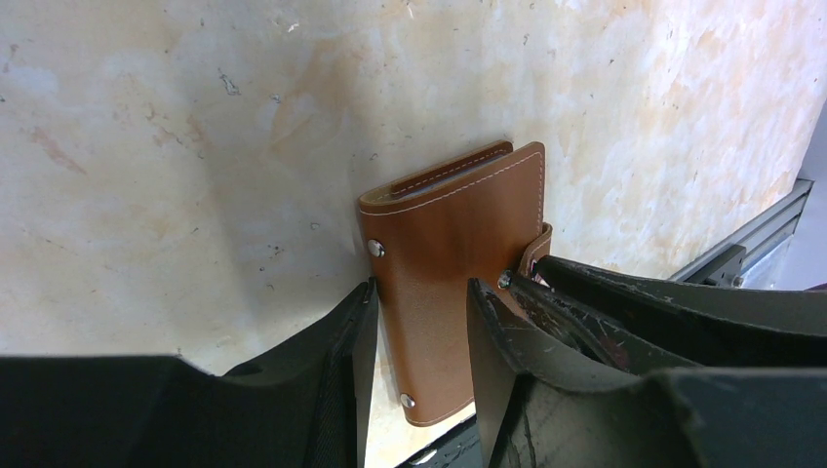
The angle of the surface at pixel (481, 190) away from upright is 88 degrees.
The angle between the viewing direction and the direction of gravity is 42 degrees.
